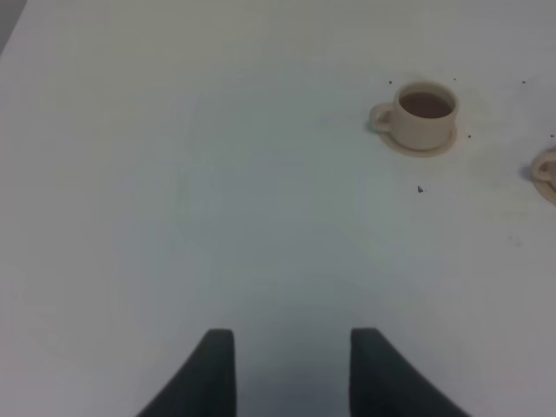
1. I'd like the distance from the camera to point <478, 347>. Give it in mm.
373 millimetres.
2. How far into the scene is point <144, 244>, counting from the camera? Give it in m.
0.43 metres.
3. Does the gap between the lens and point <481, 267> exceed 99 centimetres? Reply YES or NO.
NO.
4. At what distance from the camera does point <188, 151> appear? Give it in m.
0.49 metres.
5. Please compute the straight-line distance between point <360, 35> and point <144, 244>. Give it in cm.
34 centimetres.
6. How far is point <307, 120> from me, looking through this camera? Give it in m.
0.51 metres.
